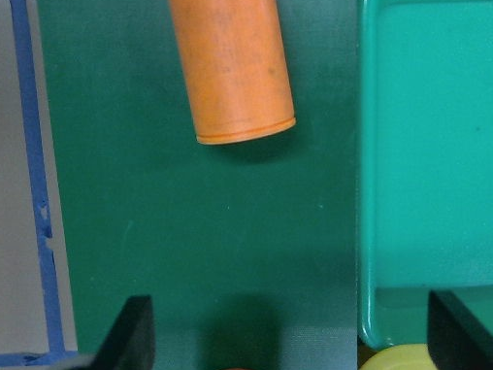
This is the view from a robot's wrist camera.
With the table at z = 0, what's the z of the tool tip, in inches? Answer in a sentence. The drop is 5.5 inches.
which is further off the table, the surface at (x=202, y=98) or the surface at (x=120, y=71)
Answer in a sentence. It's the surface at (x=202, y=98).
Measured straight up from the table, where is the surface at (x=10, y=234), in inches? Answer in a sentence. It's 0.0 inches up.
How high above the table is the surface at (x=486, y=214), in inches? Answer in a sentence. It's 0.0 inches up.
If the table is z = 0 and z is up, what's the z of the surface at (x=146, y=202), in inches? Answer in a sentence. Its height is 2.8 inches.
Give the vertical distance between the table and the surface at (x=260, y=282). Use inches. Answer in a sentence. It's 2.7 inches up.
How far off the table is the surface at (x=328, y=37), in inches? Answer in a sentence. It's 2.7 inches up.
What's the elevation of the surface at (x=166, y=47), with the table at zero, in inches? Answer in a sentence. It's 2.8 inches up.
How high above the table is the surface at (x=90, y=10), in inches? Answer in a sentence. Its height is 2.8 inches.
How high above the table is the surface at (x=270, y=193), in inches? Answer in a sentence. It's 2.7 inches up.
